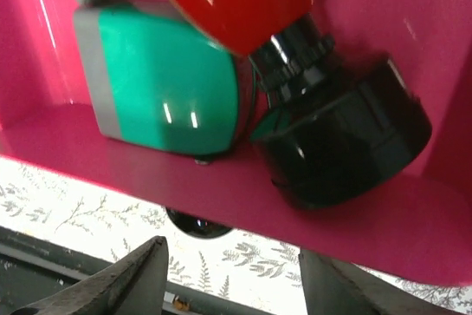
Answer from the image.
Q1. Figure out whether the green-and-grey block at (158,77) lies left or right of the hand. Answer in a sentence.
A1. Relative to the gripper, the green-and-grey block at (158,77) is on the left.

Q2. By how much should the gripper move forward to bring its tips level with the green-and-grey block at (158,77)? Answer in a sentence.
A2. Along the gripper's pointing direction, the green-and-grey block at (158,77) lies ahead of the fingertips by 0.013 m.

